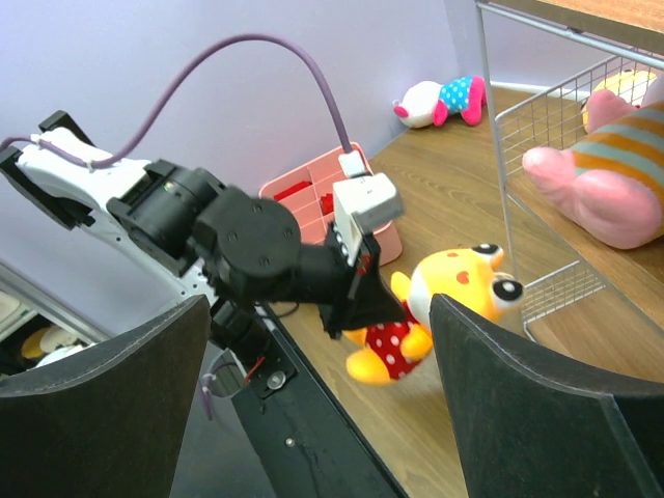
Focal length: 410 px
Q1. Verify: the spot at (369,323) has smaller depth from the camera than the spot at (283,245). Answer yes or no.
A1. no

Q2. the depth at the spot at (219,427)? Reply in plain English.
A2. Approximately 24.5in.

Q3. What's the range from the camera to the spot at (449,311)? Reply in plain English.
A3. Close to 5.0in.

